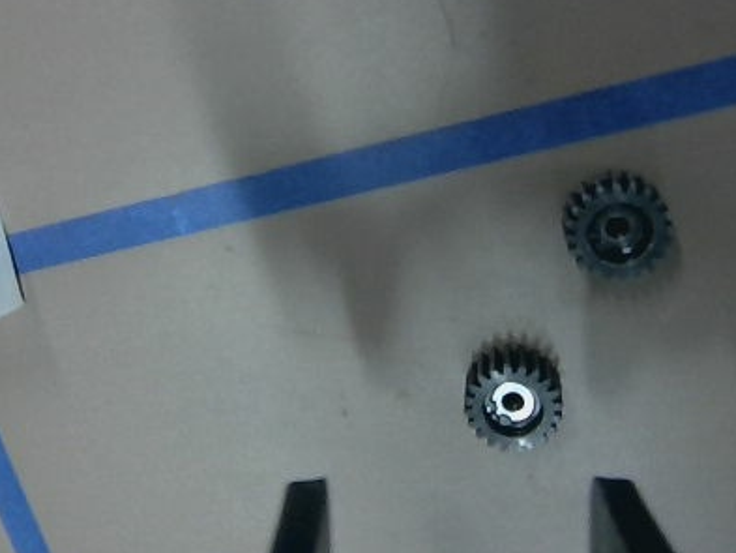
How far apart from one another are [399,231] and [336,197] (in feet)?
0.053

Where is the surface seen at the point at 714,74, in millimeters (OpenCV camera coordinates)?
(70, -41, 172)

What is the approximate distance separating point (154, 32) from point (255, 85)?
0.080ft

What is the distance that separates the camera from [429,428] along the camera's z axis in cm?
21.0

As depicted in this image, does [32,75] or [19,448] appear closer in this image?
[32,75]

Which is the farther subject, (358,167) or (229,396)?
(229,396)

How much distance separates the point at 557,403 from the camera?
19.8 cm

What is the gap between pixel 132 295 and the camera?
209mm

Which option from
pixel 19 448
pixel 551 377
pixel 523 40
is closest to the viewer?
pixel 523 40

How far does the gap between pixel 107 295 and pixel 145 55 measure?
5.9cm

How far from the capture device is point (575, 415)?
203 millimetres

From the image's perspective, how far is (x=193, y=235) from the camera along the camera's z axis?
7.92 inches

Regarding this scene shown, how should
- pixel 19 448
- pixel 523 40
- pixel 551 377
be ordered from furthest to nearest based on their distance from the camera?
pixel 19 448 > pixel 551 377 > pixel 523 40

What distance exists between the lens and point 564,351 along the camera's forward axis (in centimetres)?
19.8

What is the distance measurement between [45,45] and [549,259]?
121mm

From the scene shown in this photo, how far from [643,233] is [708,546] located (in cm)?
8.3

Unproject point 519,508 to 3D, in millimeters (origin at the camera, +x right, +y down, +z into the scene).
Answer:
(37, 56, 214)

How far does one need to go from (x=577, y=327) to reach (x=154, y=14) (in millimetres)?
115

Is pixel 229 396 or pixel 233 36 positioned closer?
pixel 233 36

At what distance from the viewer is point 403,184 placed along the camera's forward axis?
18.9cm

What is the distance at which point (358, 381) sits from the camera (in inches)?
8.18

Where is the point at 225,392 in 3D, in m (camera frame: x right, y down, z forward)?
(-0.034, 0.028, 0.214)

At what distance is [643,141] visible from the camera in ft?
0.586
